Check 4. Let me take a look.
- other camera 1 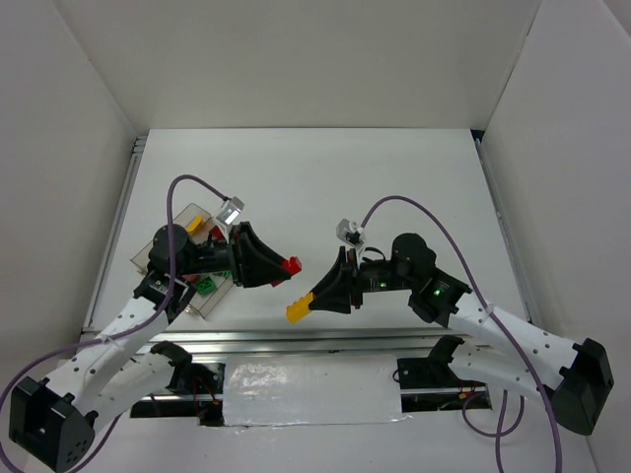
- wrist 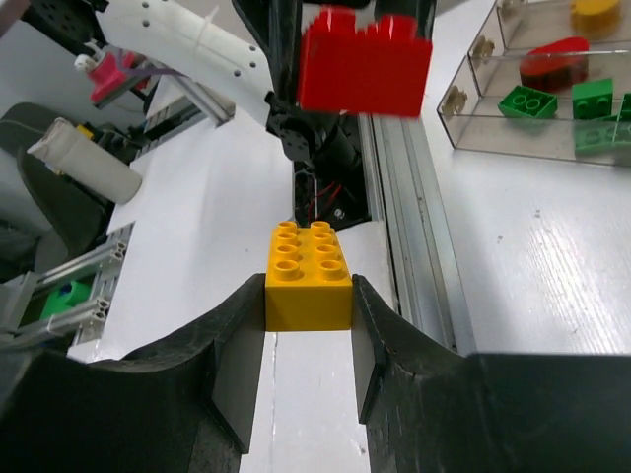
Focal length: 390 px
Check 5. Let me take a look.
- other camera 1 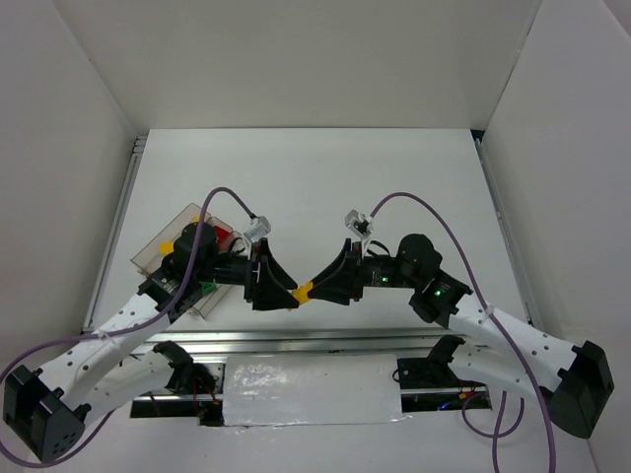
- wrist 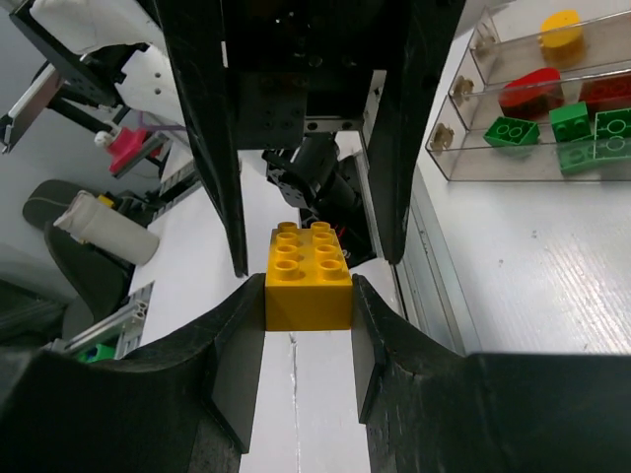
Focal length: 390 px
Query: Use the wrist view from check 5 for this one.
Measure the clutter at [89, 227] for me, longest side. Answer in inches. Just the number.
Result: 7.4
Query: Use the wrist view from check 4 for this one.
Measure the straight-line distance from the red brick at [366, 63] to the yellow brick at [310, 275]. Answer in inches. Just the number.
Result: 3.0
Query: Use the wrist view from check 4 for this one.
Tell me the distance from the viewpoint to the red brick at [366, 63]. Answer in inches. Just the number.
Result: 3.7
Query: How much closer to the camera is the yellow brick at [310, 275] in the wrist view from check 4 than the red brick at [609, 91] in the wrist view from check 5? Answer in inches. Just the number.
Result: 9.4
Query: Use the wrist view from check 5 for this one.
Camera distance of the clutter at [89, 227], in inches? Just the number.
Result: 30.1
